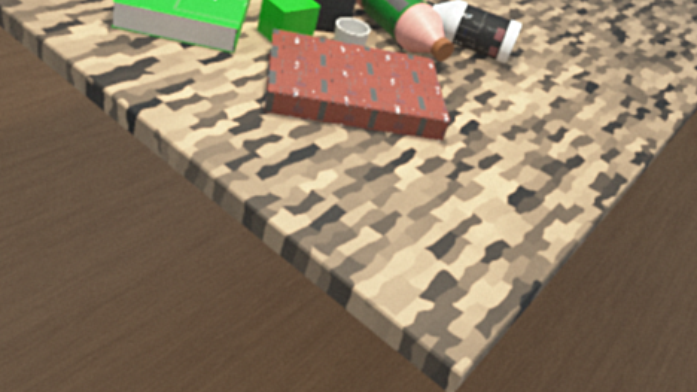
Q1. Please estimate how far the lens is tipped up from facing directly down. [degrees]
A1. 51 degrees

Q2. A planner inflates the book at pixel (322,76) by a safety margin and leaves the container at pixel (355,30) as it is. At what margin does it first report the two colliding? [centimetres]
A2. 2.7 centimetres

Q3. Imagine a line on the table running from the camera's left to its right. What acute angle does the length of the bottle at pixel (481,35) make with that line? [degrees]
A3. 20 degrees

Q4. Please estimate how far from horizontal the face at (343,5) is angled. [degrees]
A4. 90 degrees

